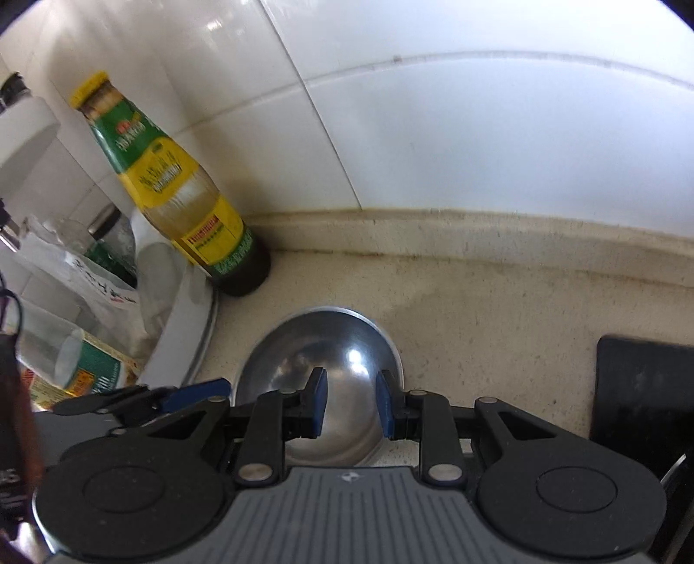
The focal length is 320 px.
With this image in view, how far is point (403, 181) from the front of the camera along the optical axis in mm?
225

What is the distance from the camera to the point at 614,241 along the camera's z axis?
0.171 metres

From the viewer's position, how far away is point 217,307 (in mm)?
327

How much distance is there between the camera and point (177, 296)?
0.267m

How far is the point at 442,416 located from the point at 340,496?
40 millimetres

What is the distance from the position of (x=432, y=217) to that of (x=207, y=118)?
20.5 centimetres

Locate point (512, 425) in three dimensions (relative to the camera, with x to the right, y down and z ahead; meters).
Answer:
(0.043, 0.033, 0.075)

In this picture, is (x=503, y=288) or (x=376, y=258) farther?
(x=376, y=258)

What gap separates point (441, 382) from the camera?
207 millimetres

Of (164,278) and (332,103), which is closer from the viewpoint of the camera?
(332,103)

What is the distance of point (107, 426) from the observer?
143 mm

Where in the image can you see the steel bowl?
[345,402]

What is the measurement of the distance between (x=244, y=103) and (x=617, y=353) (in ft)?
1.052

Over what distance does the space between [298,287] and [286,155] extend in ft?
0.399

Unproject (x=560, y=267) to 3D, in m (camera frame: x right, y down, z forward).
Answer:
(0.163, -0.027, 0.213)

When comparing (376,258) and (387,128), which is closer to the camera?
(387,128)

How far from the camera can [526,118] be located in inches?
5.65

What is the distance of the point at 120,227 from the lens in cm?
34.1
